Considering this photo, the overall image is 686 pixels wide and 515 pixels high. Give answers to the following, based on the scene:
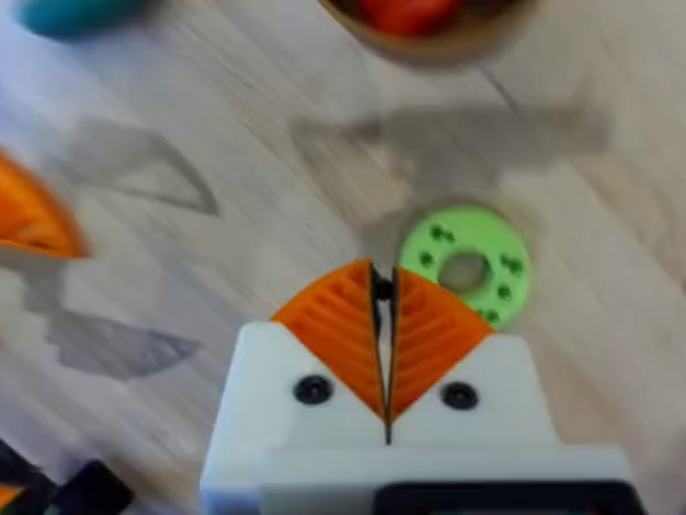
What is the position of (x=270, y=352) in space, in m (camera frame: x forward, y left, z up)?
(0.153, 0.021, -0.027)

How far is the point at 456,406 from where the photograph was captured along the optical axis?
13.2 cm

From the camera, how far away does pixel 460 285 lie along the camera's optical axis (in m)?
0.368

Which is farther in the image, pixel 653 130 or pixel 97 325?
pixel 97 325

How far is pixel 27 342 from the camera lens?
15.94 inches

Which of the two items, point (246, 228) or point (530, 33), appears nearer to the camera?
point (530, 33)

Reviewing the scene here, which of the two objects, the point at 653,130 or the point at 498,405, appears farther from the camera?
the point at 653,130

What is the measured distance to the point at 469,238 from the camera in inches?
13.54

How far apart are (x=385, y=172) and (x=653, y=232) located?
194 millimetres

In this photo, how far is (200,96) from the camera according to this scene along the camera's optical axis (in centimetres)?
35.2

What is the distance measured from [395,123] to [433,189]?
0.052 m

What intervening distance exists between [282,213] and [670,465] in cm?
35.6

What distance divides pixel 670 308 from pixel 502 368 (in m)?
0.296

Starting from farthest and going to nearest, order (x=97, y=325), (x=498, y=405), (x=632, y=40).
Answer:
(x=97, y=325), (x=632, y=40), (x=498, y=405)

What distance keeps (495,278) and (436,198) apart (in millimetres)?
68

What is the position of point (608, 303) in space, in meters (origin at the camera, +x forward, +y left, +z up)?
(0.368, -0.193, -0.034)

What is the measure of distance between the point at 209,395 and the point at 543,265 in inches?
10.49

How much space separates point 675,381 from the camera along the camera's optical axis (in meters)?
0.378

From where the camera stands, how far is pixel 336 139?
35.3 centimetres

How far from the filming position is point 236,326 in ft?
1.283

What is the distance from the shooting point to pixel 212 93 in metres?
0.351

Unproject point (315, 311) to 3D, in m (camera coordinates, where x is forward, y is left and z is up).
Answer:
(0.170, 0.009, -0.017)

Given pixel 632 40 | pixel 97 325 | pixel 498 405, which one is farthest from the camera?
pixel 97 325
